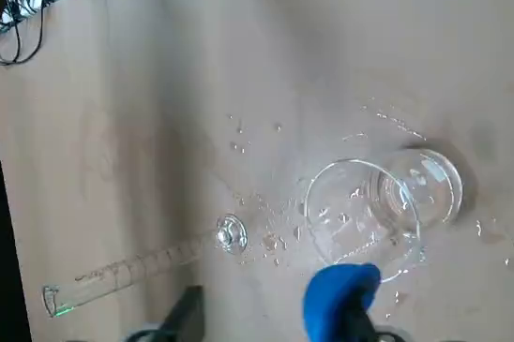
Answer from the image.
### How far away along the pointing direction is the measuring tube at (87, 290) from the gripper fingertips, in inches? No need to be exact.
8 inches.

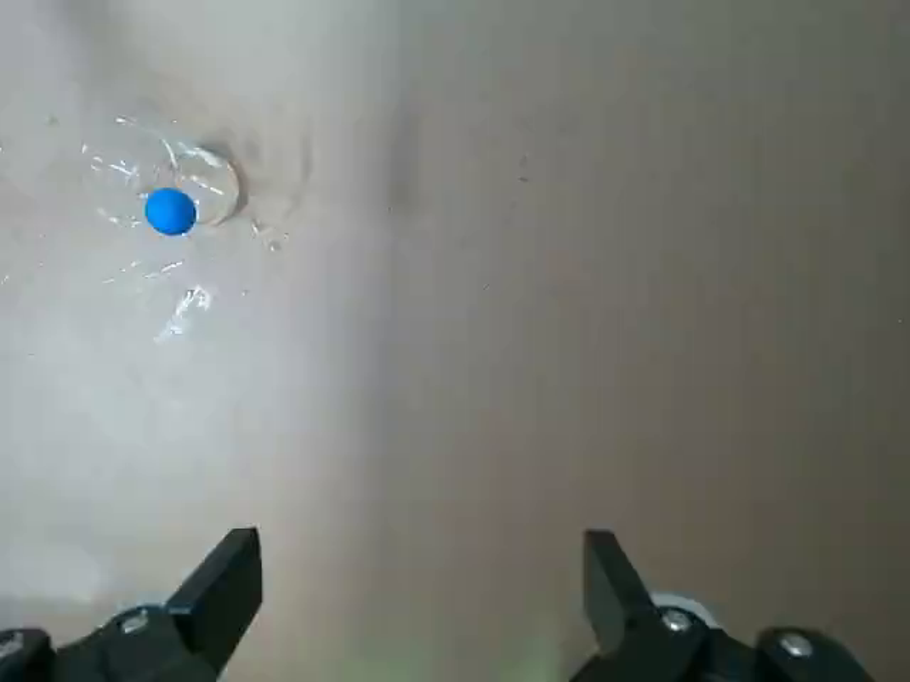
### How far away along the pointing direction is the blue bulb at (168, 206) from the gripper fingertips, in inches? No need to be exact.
10 inches.

